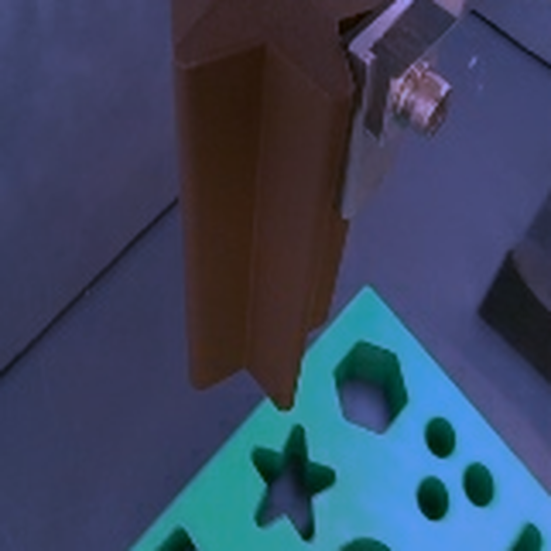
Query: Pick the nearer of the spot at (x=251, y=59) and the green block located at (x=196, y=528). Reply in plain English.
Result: That's the spot at (x=251, y=59).
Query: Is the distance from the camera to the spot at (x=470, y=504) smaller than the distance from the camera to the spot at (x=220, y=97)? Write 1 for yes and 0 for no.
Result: 0
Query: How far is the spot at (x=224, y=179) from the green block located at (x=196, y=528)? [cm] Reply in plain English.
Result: Straight line: 25.8 centimeters.
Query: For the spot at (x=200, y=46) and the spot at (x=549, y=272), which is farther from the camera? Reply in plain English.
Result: The spot at (x=549, y=272) is further away.
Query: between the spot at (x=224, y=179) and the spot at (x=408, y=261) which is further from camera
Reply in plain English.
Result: Farther: the spot at (x=408, y=261)
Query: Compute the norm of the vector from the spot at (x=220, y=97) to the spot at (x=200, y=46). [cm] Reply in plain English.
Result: 0.9 centimeters
